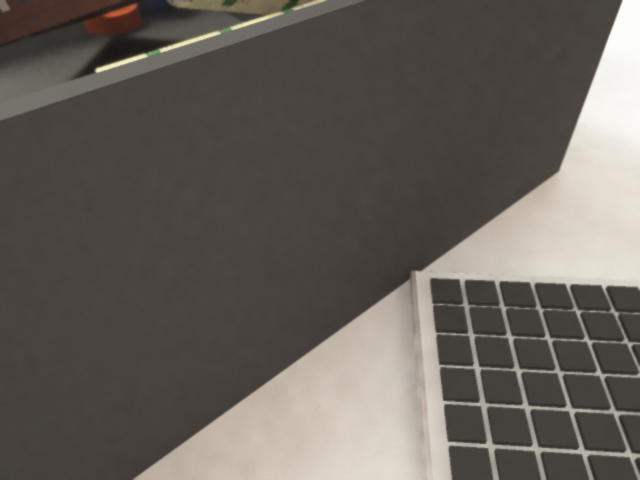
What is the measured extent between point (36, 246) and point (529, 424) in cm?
20.5

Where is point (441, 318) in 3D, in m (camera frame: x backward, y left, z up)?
(-0.260, -0.063, -0.041)

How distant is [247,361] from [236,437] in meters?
0.04

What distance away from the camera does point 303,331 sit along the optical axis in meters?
0.25

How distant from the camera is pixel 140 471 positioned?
222 millimetres

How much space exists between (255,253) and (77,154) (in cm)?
8.1

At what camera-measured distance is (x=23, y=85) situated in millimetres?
491

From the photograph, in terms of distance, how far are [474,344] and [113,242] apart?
0.18m

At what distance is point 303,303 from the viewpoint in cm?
23.8

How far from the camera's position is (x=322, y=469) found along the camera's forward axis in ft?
0.73

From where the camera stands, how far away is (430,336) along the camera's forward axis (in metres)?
0.26

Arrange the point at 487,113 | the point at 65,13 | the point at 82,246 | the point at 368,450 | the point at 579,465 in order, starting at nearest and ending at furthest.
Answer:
1. the point at 82,246
2. the point at 579,465
3. the point at 368,450
4. the point at 487,113
5. the point at 65,13

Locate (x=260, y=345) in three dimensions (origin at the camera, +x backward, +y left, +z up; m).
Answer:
(-0.232, 0.027, -0.049)

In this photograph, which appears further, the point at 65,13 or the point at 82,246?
the point at 65,13

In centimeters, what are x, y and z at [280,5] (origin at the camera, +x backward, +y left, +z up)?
(-41.3, 3.2, 19.2)

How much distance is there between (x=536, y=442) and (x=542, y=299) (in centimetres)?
8.0

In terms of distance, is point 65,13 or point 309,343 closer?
point 309,343

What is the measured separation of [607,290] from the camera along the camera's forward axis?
0.899ft

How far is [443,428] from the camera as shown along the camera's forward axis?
22.1cm

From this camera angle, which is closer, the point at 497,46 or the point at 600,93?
the point at 497,46

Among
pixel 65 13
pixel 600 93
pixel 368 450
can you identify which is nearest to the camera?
pixel 368 450

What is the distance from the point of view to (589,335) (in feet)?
0.83

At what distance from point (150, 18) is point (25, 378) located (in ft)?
1.87
